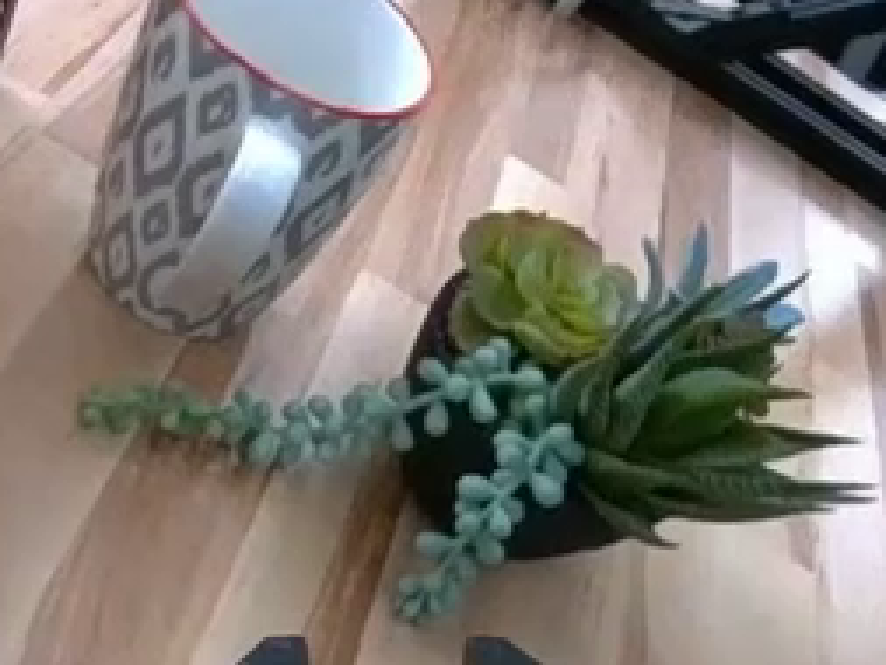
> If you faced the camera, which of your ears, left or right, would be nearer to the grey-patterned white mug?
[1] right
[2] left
[1] right
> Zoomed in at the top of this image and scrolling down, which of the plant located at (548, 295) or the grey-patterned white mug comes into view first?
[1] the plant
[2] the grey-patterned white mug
[2] the grey-patterned white mug
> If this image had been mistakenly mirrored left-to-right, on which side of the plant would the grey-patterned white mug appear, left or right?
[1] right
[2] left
[1] right
